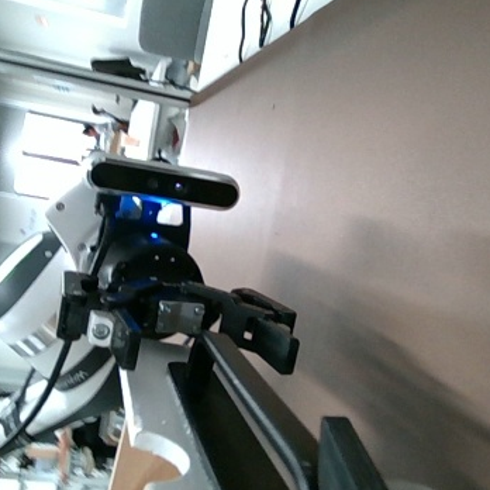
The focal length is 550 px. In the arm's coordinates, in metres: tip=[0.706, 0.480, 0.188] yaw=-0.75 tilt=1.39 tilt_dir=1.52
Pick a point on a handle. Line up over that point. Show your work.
Handle: pixel (268, 403)
Where the gripper would land: (266, 435)
Error right in the image: about -0.005 m
Error up in the image: about 0.013 m
Image right, in the arm's axes = (cos(yaw), sin(yaw)) = (cos(-0.75), sin(-0.75)) = (0.732, -0.682)
Image up, in the arm's axes = (-sin(yaw), cos(yaw)) = (0.682, 0.732)
Move = error right * image right + error up * image up = -0.005 * (0.732, -0.682) + 0.013 * (0.682, 0.732) = (0.005, 0.013) m
New position = tip + move = (0.706, 0.480) + (0.005, 0.013) = (0.711, 0.493) m
Distance to move = sqrt(0.005^2 + 0.013^2) = 0.014 m
Lined up before the move (within 0.02 m)? 0.014 < 0.02, so yes
